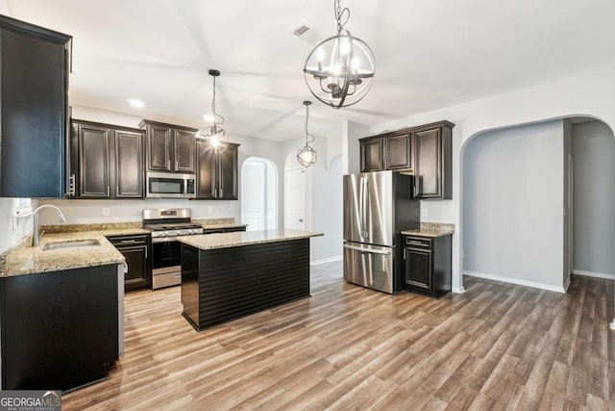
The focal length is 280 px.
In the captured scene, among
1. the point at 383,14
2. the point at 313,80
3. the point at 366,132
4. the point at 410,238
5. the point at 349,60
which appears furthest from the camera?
the point at 366,132

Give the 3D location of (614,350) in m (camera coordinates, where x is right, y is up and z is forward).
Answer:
(2.76, -1.30, 2.55)

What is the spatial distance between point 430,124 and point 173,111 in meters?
4.05

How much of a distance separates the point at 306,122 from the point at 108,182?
10.8ft

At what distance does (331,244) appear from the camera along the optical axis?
21.0 ft

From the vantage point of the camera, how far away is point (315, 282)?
187 inches

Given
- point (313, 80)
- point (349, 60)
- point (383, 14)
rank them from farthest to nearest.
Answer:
point (313, 80) > point (383, 14) > point (349, 60)

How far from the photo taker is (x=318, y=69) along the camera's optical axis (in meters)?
1.82

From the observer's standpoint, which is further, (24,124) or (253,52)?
(253,52)

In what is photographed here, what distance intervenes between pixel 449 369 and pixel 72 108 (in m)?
5.78

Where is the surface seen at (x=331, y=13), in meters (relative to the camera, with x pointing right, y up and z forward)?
(0.18, 1.49, 2.21)

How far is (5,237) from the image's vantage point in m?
2.20

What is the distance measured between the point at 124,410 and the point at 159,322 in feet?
4.64

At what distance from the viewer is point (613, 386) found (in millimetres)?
2076

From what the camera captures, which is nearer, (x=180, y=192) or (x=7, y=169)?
(x=7, y=169)

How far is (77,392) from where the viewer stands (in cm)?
201

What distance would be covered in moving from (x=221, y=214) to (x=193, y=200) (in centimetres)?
63

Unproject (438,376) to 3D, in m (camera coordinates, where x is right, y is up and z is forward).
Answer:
(1.02, -1.33, 2.21)

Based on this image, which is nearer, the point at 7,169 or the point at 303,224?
the point at 7,169

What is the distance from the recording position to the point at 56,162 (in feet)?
6.07

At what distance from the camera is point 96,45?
2.68 meters

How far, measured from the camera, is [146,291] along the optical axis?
432 cm

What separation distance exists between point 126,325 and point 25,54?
2616 mm
